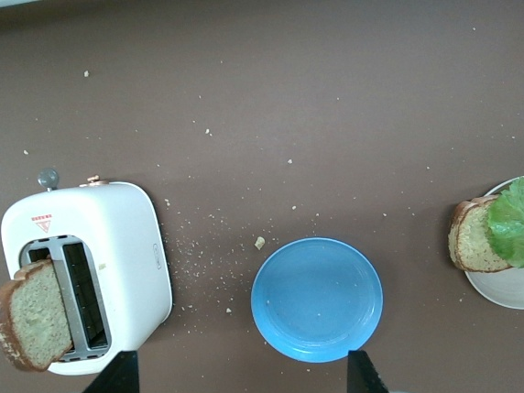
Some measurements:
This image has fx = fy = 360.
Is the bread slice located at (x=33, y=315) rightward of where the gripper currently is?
No.
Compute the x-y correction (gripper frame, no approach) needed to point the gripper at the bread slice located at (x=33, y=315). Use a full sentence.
The alignment correction needed for the bread slice located at (x=33, y=315) in the gripper's frame is 0.234 m left and 0.051 m down.
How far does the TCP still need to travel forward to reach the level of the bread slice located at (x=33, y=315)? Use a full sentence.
Projected onto the approach axis, the distance from the fingertips to the bread slice located at (x=33, y=315) comes to 0.198 m.
